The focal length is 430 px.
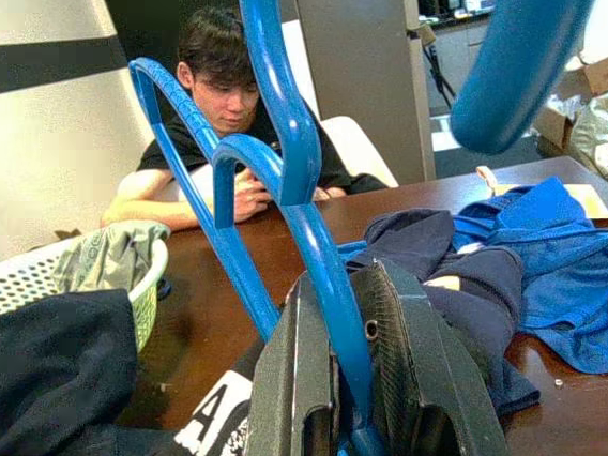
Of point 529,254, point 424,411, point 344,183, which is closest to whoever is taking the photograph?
point 424,411

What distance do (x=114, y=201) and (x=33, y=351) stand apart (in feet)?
1.93

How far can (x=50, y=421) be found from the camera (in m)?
0.32

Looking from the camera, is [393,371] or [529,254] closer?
[393,371]

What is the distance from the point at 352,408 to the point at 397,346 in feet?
0.04

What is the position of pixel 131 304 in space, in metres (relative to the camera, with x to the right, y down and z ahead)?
(-0.154, 0.068, 0.393)

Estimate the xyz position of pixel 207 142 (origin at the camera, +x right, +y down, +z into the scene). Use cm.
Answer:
(-2.6, -2.3, 11.6)

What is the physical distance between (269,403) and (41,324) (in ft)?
1.11

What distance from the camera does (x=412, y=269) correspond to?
434 mm

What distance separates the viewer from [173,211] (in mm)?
792

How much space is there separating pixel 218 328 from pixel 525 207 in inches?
14.39

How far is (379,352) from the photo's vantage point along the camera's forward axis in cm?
8.8

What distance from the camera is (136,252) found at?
543mm

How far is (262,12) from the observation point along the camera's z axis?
0.07 m

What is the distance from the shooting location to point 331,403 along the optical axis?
0.218 feet

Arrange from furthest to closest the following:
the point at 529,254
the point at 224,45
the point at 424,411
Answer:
the point at 224,45 → the point at 529,254 → the point at 424,411

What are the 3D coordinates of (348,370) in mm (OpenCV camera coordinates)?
(8, 25, 75)

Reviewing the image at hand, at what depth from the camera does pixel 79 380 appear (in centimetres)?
33.8

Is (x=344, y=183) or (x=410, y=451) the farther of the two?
(x=344, y=183)

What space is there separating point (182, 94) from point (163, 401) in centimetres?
36.5

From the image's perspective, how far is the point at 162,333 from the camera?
0.53 metres

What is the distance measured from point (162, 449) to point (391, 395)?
303 millimetres

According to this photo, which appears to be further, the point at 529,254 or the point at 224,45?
the point at 224,45
